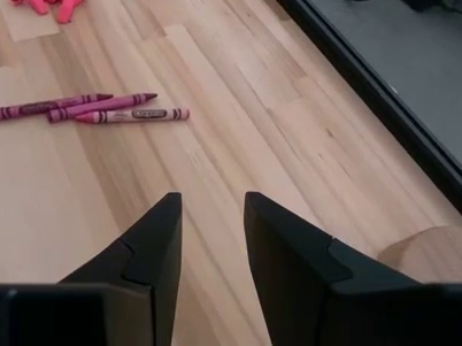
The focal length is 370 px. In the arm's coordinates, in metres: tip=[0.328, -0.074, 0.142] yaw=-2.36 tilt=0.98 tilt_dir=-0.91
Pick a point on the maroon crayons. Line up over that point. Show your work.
Maroon crayons: pixel (92, 108)
Going straight down, the gripper lands at: (154, 307)
Error right in the picture ≈ -0.058 m
Error up in the picture ≈ 0.142 m
Picture right, in the arm's axes = (cos(yaw), sin(yaw)) = (cos(-2.36), sin(-2.36)) = (-0.710, -0.704)
Picture up, in the arm's axes = (-sin(yaw), cos(yaw)) = (0.704, -0.710)
Move = error right × picture right + error up × picture up = -0.058 × (-0.710, -0.704) + 0.142 × (0.704, -0.710) = (0.141, -0.060) m
Goal = tip + move = (0.328, -0.074) + (0.141, -0.060) = (0.469, -0.134) m
Distance to move = √(0.141² + (-0.060)²) = 0.153 m
Already lined up (within 0.02 m)? 0.153 ≥ 0.02, so no
